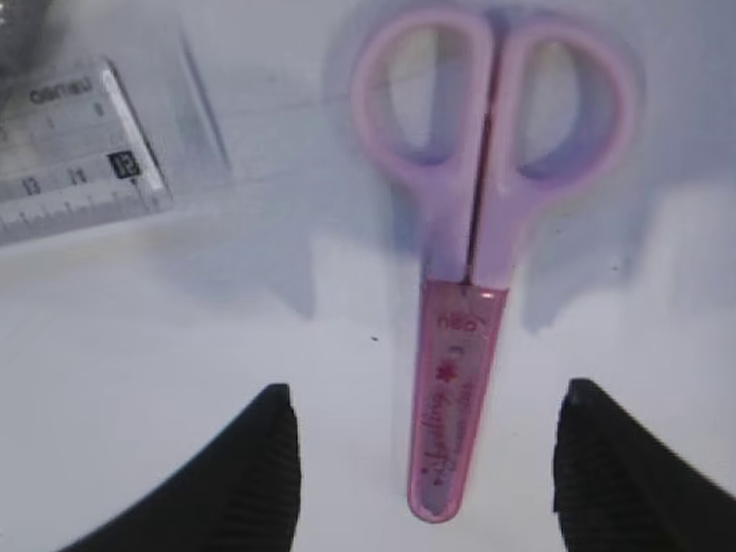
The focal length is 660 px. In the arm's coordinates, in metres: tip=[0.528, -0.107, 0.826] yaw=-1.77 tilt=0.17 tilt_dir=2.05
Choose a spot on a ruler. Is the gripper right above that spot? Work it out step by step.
Ruler: pixel (68, 152)
Going straight down, the gripper lands at: (435, 321)
Error right in the picture ≈ -0.069 m
Error up in the picture ≈ 0.036 m
Picture right, in the arm's axes = (cos(yaw), sin(yaw)) = (cos(-1.77), sin(-1.77)) = (-0.198, -0.980)
Picture up, in the arm's axes = (-sin(yaw), cos(yaw)) = (0.980, -0.198)
Move = error right × picture right + error up × picture up = -0.069 × (-0.198, -0.980) + 0.036 × (0.980, -0.198) = (0.049, 0.060) m
Target = tip + move = (0.528, -0.107) + (0.049, 0.060) = (0.577, -0.047) m
Distance to move = √(0.049² + 0.060²) = 0.077 m
Lined up (within 0.02 m)? 0.077 ≥ 0.02, so no
